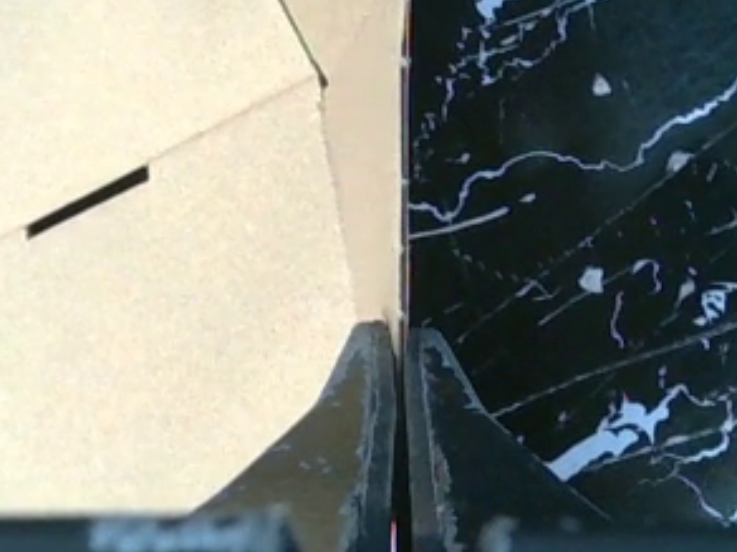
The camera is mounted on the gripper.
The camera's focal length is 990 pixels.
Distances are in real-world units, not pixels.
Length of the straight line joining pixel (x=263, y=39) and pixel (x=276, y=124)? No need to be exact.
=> About 2 cm.
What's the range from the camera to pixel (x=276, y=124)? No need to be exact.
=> About 24 cm.
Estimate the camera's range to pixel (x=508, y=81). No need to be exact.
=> About 25 cm.
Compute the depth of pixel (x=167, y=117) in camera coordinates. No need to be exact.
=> About 25 cm.
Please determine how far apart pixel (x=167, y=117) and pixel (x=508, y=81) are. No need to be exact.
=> About 9 cm.
